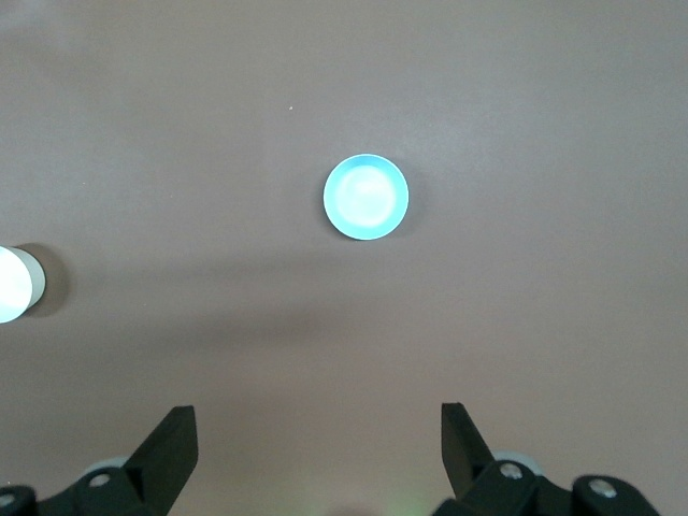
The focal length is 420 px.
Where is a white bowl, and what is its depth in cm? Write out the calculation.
Position in the image: (13, 284)
Opposite edges: (23, 251), (23, 314)
Size in the image = 314 - 251 = 63 px
Real size ~ 9.5 cm
Distance from the camera = focal length * real size / size in the image = 420 * 9.5 / 63 = 63.3 cm
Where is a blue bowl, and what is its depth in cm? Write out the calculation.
Position in the image: (366, 196)
Opposite edges: (323, 197), (409, 197)
Size in the image = 409 - 323 = 86 px
Real size ~ 12.5 cm
Distance from the camera = focal length * real size / size in the image = 420 * 12.5 / 86 = 61.0 cm
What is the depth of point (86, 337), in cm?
68.1
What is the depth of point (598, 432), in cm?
68.5
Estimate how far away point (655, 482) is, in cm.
69.6
